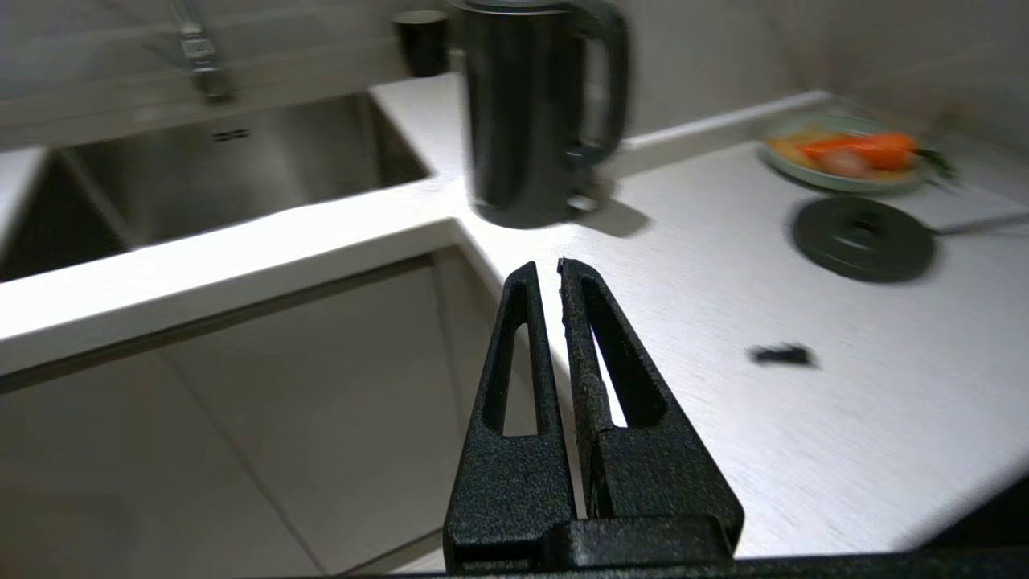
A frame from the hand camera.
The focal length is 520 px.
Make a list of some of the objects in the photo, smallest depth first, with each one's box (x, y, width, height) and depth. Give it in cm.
1. small black object: [749, 345, 63, 21], 43.1 cm
2. black electric kettle: [451, 0, 178, 228], 47.1 cm
3. small black object: [792, 197, 143, 85], 52.3 cm
4. orange carrot: [799, 133, 119, 37], 59.9 cm
5. green plate: [759, 113, 168, 82], 72.3 cm
6. stainless steel sink: [0, 94, 427, 187], 85.1 cm
7. metal faucet: [167, 0, 66, 104], 85.2 cm
8. black cup: [392, 10, 57, 67], 90.6 cm

